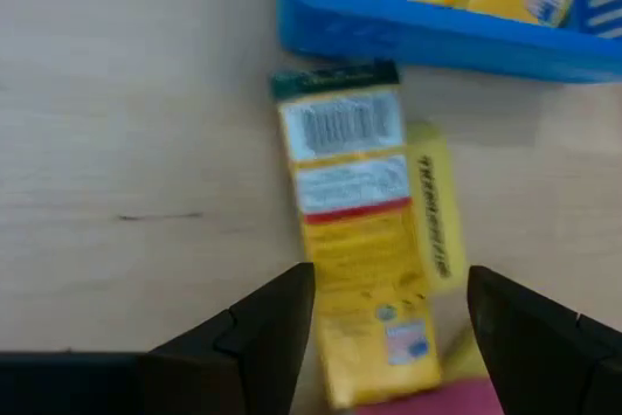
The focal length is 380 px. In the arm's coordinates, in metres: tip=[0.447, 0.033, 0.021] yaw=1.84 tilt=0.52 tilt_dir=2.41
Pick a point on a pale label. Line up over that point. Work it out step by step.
Pale label: pixel (353, 184)
Where the gripper would land: (378, 275)
Offset right in the image ≈ -0.008 m
Offset up in the image ≈ 0.028 m
Image right, in the arm's axes = (cos(yaw), sin(yaw)) = (cos(1.84), sin(1.84)) = (-0.266, 0.964)
Image up, in the arm's axes = (-sin(yaw), cos(yaw)) = (-0.964, -0.266)
Move = offset right × image right + offset up × image up = -0.008 × (-0.266, 0.964) + 0.028 × (-0.964, -0.266) = (-0.025, -0.015) m
Goal = tip + move = (0.447, 0.033) + (-0.025, -0.015) = (0.422, 0.018) m
Distance to move = √((-0.025)² + (-0.015)²) = 0.029 m
Lined up to begin with (within 0.02 m)? 0.029 ≥ 0.02, so no
